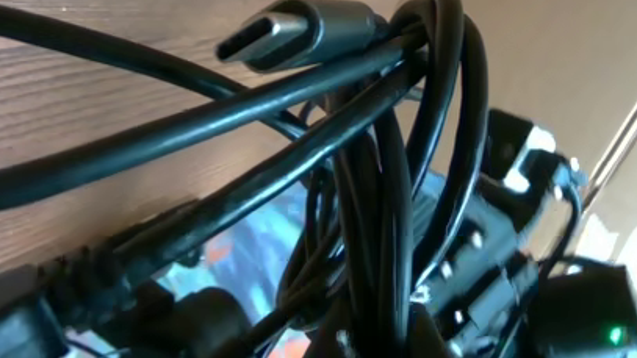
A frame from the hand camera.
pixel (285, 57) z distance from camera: 88 mm.
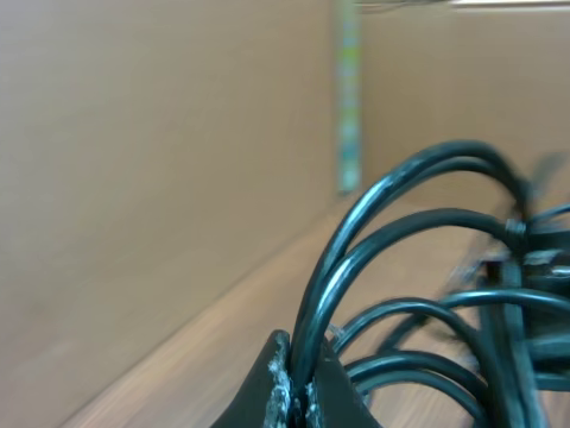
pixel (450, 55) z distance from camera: 716 mm.
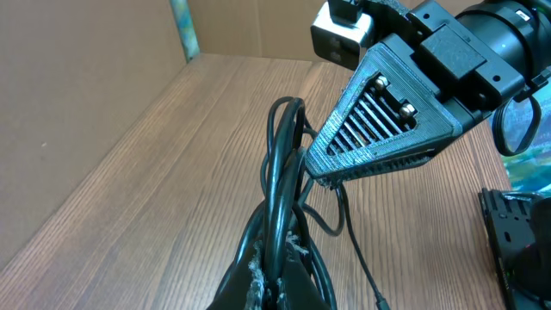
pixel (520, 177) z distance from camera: 947 mm.
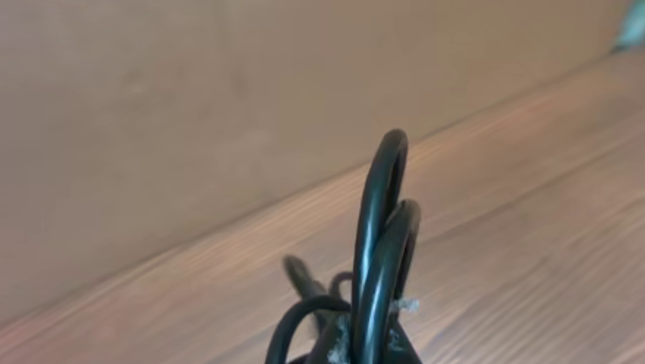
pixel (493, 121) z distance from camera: 711 mm.
